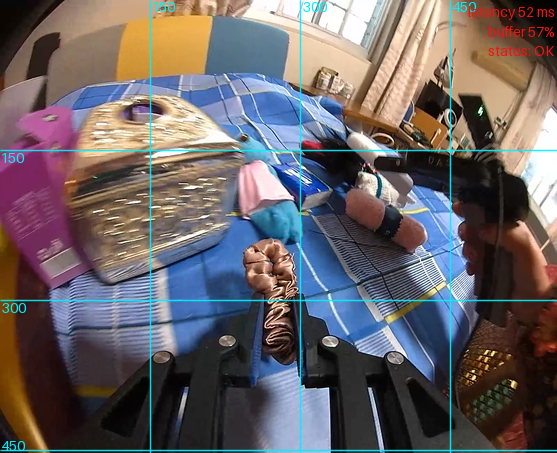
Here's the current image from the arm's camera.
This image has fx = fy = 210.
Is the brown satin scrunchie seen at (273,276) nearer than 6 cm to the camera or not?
No.
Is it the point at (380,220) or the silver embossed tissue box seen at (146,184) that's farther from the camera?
Comparing the silver embossed tissue box seen at (146,184) and the point at (380,220), the more distant object is the point at (380,220).
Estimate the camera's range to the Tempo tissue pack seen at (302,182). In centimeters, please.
Seen from the camera, the Tempo tissue pack seen at (302,182) lies at a depth of 26.0 cm.
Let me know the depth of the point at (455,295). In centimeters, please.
The point at (455,295) is at a depth of 23.4 cm.
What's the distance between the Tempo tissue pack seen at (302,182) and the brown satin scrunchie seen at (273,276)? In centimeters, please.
A string stretched from the Tempo tissue pack seen at (302,182) to the brown satin scrunchie seen at (273,276) would measure 17.1 cm.
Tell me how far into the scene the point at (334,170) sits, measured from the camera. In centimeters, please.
Looking through the camera, the point at (334,170) is about 30.6 cm away.
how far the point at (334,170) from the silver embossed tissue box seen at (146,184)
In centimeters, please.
The vector from the point at (334,170) to the silver embossed tissue box seen at (146,184) has a length of 27.3 cm.
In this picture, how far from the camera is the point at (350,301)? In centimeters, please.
Relative to the camera, the point at (350,301) sits at a depth of 18.6 cm.
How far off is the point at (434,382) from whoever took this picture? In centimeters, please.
The point at (434,382) has a depth from the camera of 14.0 cm.
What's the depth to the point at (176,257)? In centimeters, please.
The camera's distance to the point at (176,257) comes out to 16.0 cm.
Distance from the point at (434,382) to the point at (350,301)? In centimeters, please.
The distance from the point at (350,301) to the point at (434,382) is 13.9 cm.
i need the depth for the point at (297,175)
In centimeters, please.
The camera sees the point at (297,175) at a depth of 26.8 cm.
